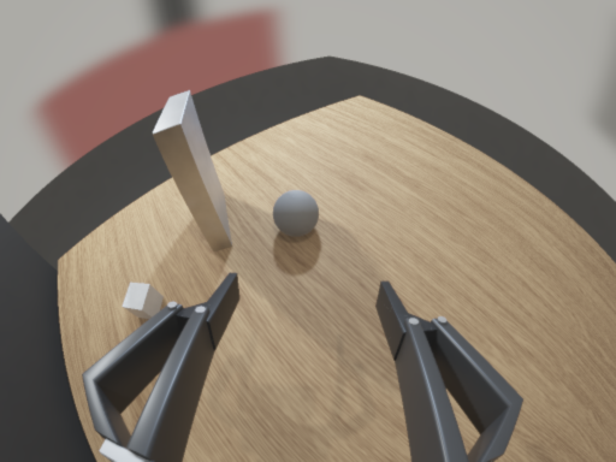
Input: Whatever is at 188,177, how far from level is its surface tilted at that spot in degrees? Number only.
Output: 90
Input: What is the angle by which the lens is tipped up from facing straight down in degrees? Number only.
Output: 39
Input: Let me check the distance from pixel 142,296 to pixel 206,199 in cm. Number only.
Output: 15.9
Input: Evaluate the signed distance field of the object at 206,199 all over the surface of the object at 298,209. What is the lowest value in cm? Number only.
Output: 7.0
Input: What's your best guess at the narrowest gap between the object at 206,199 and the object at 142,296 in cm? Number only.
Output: 10.4
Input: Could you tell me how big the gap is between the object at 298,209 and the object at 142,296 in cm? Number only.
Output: 19.7
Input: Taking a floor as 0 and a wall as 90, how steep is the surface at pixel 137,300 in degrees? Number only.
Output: 1
